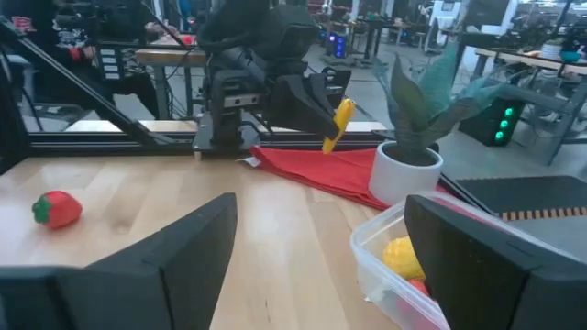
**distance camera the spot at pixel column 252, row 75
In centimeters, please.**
32.2 cm

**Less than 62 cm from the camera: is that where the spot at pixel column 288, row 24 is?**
yes

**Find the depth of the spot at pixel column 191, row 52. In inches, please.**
64.1 in

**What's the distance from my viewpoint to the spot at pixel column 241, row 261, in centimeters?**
34.3 cm

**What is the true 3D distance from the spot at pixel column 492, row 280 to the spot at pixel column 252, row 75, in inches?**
11.7 in

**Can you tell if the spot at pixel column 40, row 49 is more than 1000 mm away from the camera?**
no

